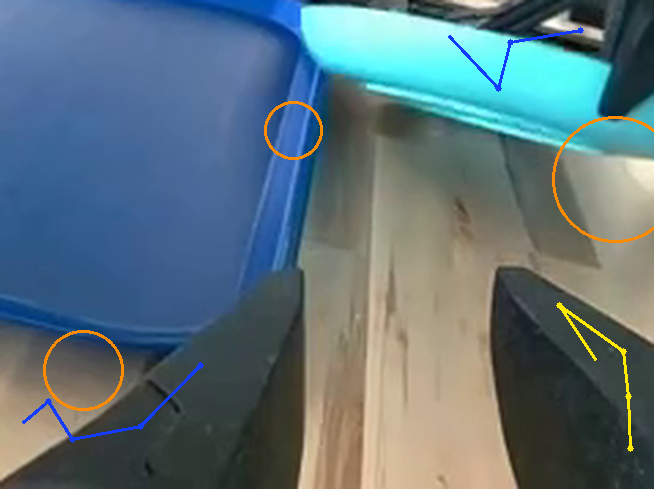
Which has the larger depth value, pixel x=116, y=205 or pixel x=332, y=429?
Pixel x=116, y=205
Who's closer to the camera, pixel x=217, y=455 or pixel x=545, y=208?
Pixel x=217, y=455
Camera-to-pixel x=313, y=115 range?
52.8 centimetres
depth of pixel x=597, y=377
7.7 centimetres
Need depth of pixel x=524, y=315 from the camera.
9.3 centimetres
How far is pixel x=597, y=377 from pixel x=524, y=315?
1.6 centimetres
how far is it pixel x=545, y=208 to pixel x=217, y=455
50.3 centimetres
